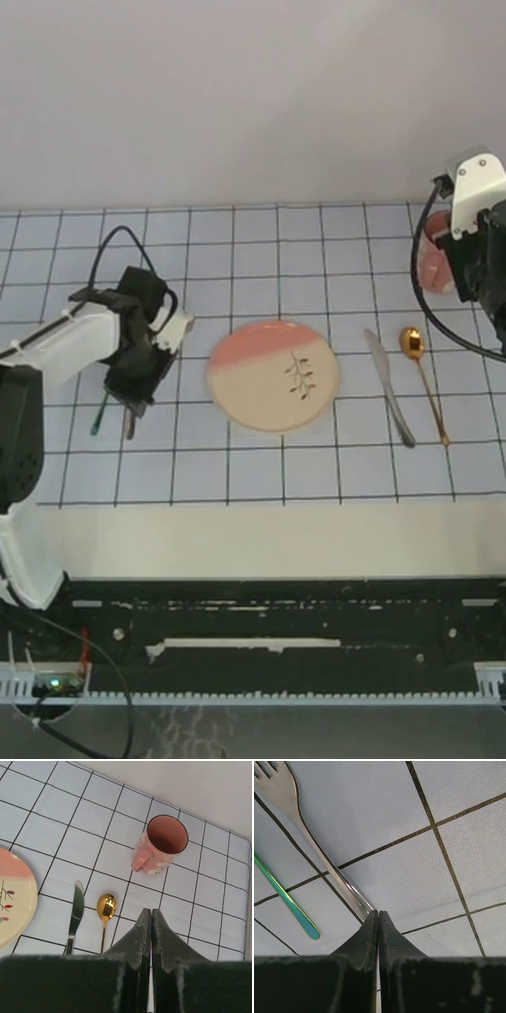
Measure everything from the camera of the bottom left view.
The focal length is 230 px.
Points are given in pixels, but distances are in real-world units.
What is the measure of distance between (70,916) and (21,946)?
0.10 meters

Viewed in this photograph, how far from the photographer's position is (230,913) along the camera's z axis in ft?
1.79

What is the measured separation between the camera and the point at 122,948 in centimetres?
8.3

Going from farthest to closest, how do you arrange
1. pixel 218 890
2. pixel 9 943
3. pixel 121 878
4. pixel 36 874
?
pixel 218 890 > pixel 121 878 > pixel 36 874 > pixel 9 943

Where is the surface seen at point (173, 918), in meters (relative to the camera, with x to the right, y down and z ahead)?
(0.109, 0.071, 0.506)

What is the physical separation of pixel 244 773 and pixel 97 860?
37.6cm

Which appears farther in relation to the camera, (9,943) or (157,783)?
(157,783)

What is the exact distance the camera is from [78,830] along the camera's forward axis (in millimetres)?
521

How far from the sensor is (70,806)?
1.759ft

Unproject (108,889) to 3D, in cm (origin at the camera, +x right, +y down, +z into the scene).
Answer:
(-3.5, 0.5, 49.5)

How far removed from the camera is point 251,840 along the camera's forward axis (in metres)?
0.64

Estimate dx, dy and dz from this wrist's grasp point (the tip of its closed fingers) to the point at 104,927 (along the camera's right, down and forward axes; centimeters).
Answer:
(-5.9, 6.5, 31.6)

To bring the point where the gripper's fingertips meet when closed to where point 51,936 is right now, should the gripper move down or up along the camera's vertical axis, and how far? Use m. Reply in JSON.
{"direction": "down", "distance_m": 0.076}

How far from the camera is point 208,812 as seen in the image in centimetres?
59.9

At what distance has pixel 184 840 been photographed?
442 millimetres

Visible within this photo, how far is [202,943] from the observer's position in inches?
19.76

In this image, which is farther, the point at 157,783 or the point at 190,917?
the point at 157,783

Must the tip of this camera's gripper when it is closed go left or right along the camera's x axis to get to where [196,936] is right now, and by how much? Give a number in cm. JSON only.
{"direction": "right", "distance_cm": 14.4}

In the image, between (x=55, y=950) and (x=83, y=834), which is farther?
(x=83, y=834)

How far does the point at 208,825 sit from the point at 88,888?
0.38 meters

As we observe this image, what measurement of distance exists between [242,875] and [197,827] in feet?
0.59

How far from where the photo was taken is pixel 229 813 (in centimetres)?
57.9

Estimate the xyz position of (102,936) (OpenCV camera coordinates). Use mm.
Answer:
(-45, 97, 459)

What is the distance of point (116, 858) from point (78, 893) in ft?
0.39

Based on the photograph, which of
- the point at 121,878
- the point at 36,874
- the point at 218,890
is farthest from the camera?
the point at 218,890

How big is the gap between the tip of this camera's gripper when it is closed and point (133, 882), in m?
0.36

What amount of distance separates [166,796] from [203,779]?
4.38 inches
